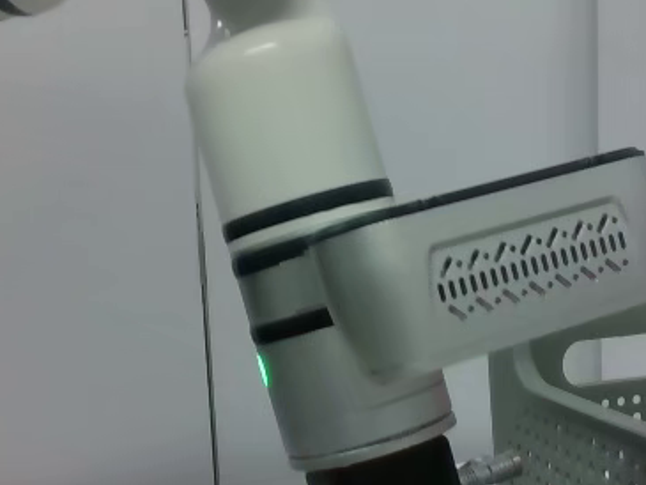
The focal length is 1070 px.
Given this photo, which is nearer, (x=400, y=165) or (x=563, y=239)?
(x=563, y=239)

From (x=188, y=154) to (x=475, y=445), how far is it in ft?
1.216

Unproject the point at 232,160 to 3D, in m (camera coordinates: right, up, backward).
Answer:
(-0.031, 0.028, -0.365)

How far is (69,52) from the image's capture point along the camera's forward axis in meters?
0.846

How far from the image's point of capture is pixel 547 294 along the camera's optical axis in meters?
0.340

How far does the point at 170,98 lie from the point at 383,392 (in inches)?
22.42

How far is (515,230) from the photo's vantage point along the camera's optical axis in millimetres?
336

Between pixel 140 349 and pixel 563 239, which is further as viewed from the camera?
pixel 140 349

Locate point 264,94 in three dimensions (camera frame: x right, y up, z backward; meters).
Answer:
(-0.020, 0.050, -0.362)

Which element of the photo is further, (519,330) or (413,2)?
(413,2)

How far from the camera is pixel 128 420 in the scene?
0.894 metres

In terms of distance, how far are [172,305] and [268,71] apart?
0.551 meters

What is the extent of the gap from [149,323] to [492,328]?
589 millimetres

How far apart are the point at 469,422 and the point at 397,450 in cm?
64.4

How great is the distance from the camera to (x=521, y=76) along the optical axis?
0.937 metres

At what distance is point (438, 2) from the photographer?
0.911 meters

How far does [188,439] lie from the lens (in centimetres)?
91.0

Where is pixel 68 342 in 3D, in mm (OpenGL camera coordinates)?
(-207, -82, -872)

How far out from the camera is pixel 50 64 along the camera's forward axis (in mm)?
844

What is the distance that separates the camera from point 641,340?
0.920 meters

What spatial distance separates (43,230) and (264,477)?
28.5cm
